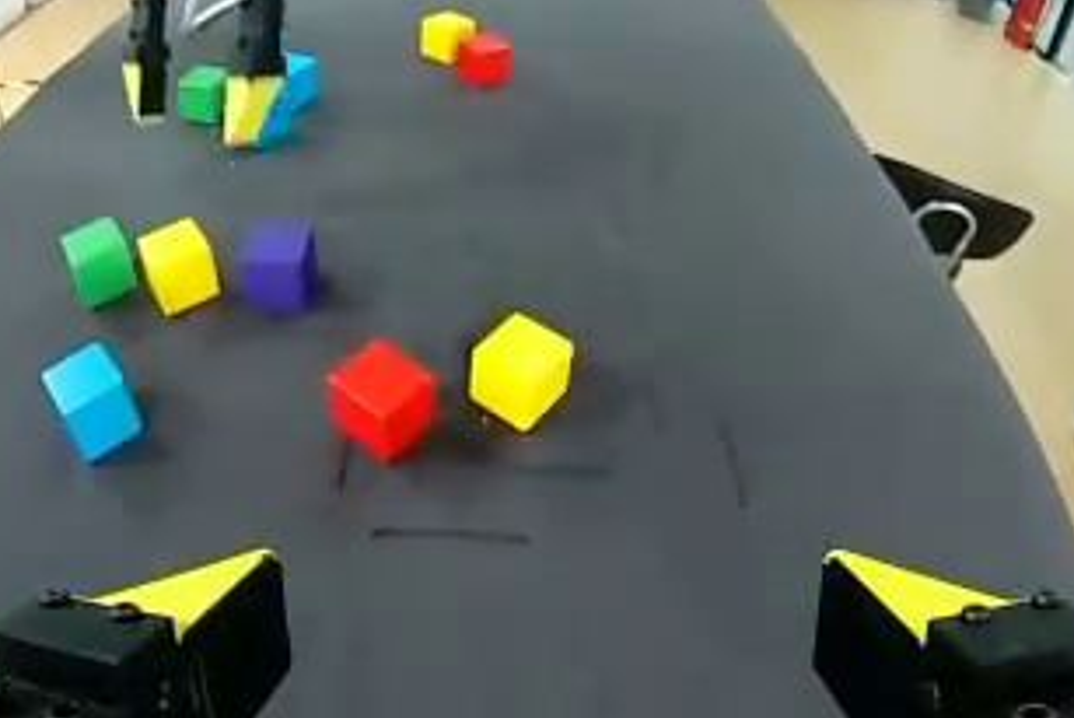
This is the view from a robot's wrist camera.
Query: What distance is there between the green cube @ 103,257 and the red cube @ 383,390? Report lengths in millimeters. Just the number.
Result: 169
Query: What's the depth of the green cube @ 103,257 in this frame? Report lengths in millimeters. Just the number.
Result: 305
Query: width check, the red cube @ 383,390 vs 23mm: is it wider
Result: yes
